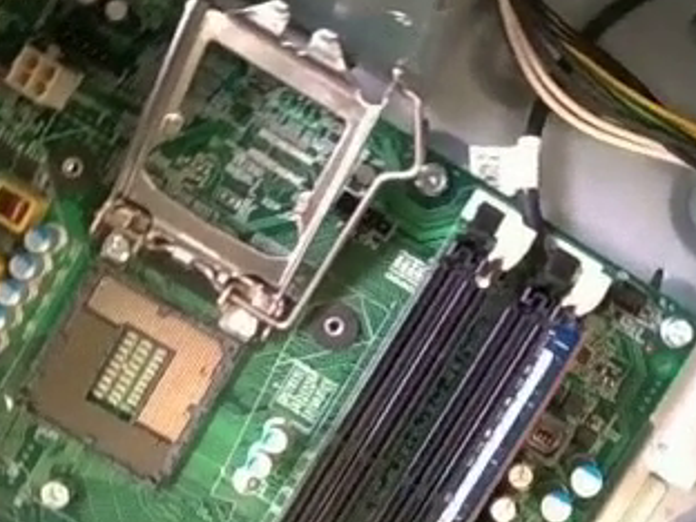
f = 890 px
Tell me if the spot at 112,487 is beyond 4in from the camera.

yep

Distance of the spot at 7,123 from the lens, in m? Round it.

Somewhere near 0.22m.

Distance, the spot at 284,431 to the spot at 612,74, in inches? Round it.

Estimated: 5in.

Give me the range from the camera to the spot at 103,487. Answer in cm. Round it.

It's 22cm away.

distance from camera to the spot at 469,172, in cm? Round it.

About 22cm from the camera.

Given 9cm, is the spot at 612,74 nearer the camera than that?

nope

